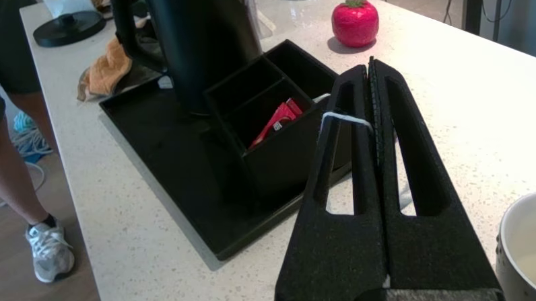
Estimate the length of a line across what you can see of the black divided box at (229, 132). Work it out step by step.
True span ≈ 22.7 cm
Endpoints: (160, 185), (322, 63)
Span in pixels = √((322 − 160)² + (185 − 63)²) = 203 px
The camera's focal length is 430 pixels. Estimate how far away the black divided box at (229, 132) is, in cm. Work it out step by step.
Depth = focal length × true span / span in pixels = 430 × 22.7 / 203 = 48.1 cm
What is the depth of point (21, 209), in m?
1.366
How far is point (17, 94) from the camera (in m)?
1.282
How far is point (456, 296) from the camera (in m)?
0.064
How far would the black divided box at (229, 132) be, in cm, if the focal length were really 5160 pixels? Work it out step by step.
Depth = focal length × true span / span in pixels = 5160 × 22.7 / 203 = 577.0 cm
